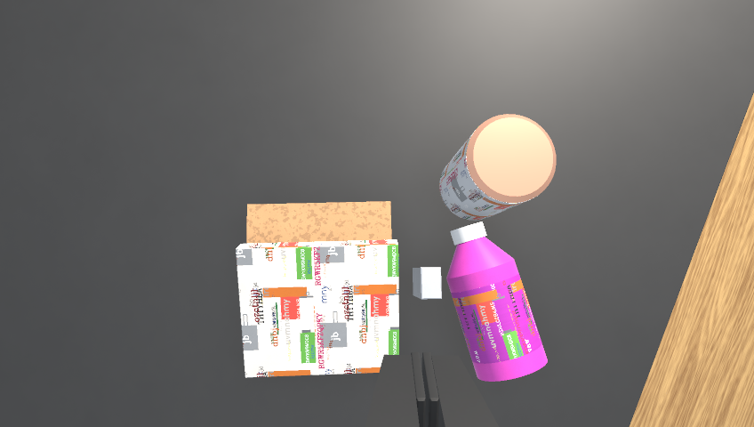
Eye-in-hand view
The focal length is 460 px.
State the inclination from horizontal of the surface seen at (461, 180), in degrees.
90
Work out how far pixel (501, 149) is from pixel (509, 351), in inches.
6
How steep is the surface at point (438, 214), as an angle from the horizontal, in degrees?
0
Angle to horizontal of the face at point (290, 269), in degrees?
18
